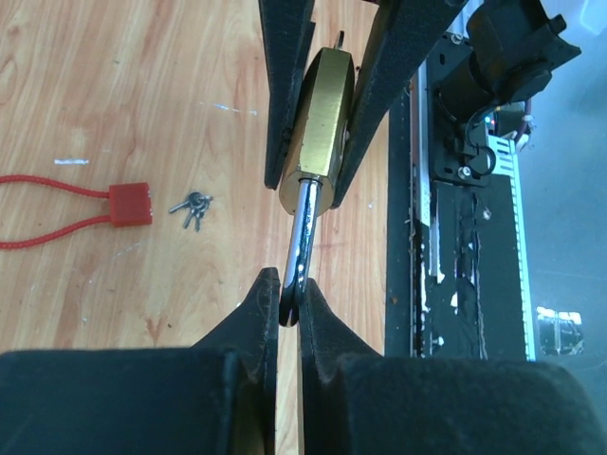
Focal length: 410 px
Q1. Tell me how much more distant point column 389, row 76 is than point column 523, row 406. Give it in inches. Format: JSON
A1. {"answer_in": 3.2}

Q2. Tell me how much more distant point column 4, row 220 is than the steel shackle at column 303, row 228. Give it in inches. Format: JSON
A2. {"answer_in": 7.6}

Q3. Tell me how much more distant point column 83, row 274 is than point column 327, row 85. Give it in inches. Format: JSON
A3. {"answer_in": 7.9}

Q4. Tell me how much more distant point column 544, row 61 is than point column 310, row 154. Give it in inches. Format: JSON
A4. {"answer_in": 9.5}

